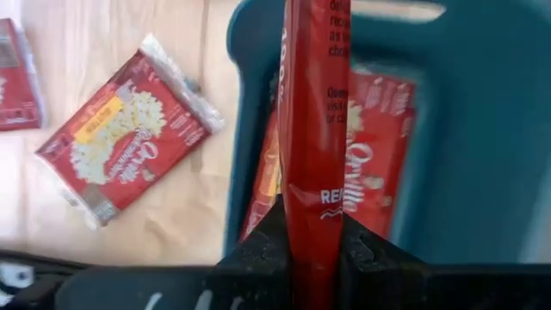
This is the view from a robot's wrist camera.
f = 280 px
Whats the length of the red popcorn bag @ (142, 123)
6.5 inches

